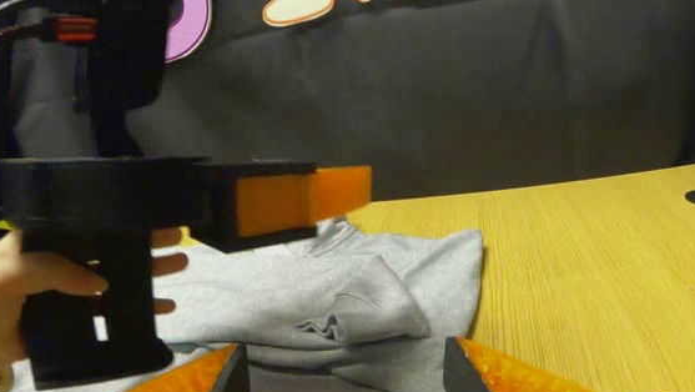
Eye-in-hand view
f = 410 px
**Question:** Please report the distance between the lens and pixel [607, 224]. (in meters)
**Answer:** 0.400

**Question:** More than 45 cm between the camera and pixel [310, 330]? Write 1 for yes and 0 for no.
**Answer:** 0

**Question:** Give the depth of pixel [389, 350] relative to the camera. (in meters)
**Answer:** 0.281

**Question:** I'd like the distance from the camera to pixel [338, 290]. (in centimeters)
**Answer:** 37.8

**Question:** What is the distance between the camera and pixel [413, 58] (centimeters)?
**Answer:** 55.6

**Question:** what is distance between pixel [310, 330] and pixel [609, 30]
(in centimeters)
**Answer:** 60.0

